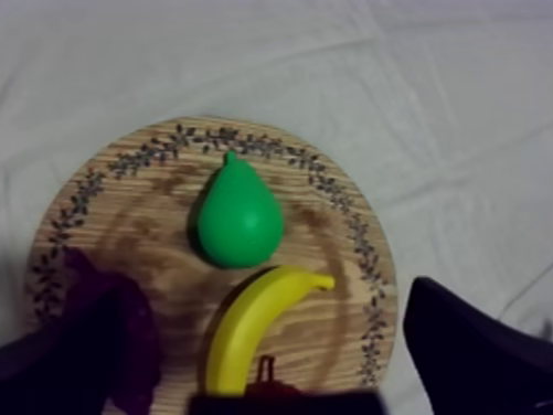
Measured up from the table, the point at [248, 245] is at 5.0 centimeters.
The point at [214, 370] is 3.1 centimeters above the table.
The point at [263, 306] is 3.6 centimeters above the table.
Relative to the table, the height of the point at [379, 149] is 0.0 centimeters.
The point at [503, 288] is 0.0 centimeters above the table.
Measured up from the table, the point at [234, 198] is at 5.6 centimeters.
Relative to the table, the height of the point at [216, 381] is 3.5 centimeters.
